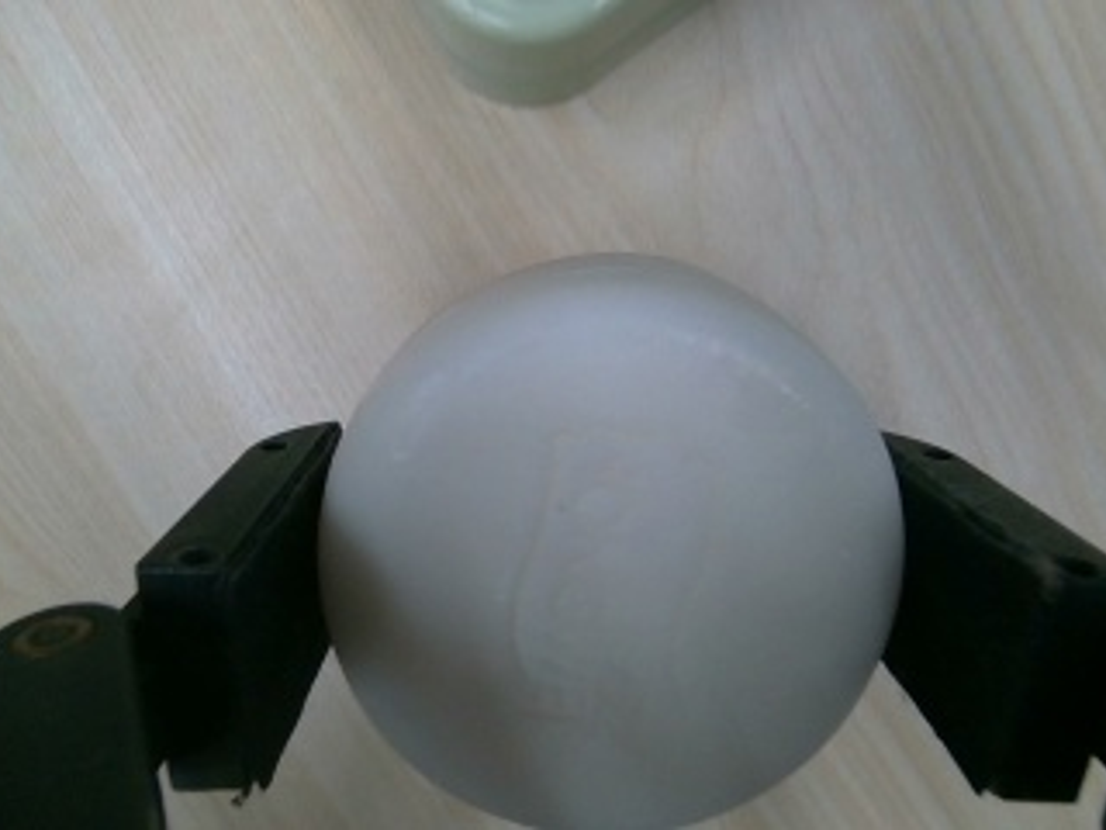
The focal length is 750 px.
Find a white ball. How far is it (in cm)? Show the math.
Pixel: (613, 537)
Opposite edges: (323, 541), (900, 541)
Apparent span = 900 - 323 = 577 px
Actual span ~ 6.0 cm
Depth = focal length * actual span / apparent span = 750 * 6.0 / 577 = 7.8 cm
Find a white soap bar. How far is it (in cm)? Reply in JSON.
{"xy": [530, 50], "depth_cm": 11.2}
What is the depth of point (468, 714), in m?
0.08
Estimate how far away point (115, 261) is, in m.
0.15
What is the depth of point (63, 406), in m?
0.15
